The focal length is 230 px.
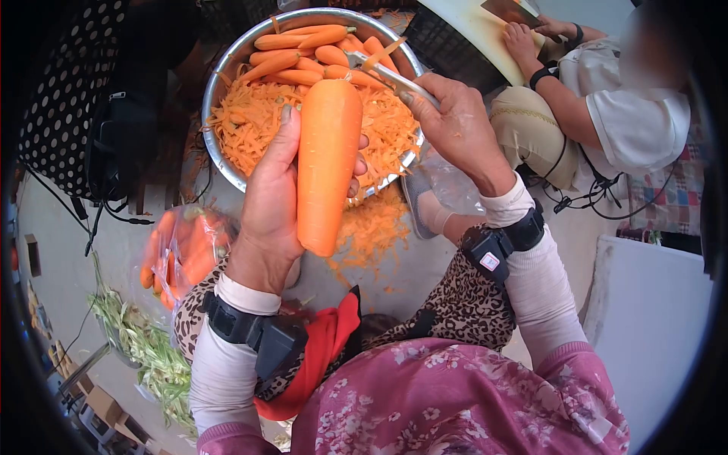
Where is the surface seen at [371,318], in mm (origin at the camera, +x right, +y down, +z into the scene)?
(18, 287, 650)

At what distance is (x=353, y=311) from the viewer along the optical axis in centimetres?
40.2

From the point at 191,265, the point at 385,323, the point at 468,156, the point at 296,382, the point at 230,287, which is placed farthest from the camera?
the point at 385,323

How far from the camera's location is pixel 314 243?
0.169 m

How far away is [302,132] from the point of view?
0.515 feet

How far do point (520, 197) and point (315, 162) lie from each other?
7.23 inches

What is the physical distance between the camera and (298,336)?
16.4 centimetres

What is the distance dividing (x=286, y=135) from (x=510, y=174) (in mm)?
193

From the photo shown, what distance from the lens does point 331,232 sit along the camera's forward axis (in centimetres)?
17.2

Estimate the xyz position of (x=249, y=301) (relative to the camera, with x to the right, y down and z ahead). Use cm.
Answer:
(-9.5, 6.5, 16.6)

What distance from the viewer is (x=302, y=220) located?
0.553 feet

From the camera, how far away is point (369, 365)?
260 millimetres

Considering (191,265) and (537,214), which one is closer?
(537,214)

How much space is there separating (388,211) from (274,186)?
52.5 centimetres

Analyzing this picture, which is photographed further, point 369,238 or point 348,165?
point 369,238

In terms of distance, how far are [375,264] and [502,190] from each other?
1.719ft

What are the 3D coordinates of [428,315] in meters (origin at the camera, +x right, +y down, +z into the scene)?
(0.121, 0.181, 0.413)

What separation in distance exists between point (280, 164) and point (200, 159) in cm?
59.6

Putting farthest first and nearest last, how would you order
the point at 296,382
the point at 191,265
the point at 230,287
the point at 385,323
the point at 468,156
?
the point at 385,323
the point at 191,265
the point at 296,382
the point at 468,156
the point at 230,287

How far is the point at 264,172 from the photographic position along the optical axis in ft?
0.478

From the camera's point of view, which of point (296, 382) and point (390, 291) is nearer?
point (296, 382)

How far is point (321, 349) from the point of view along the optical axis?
311mm

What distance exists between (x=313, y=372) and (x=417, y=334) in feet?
0.656
